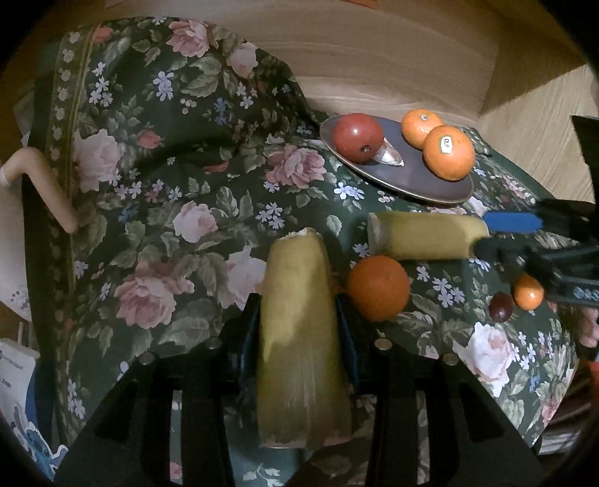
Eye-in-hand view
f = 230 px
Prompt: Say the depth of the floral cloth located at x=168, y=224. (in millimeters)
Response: 158

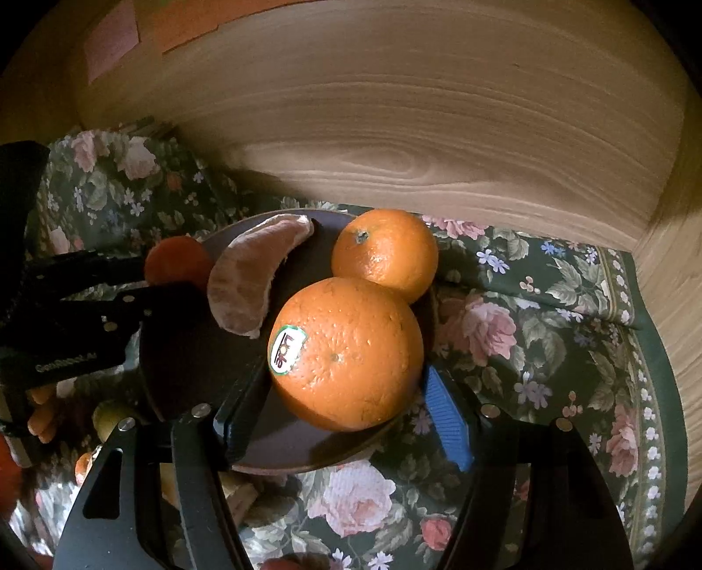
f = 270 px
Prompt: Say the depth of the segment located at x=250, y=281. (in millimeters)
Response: 168

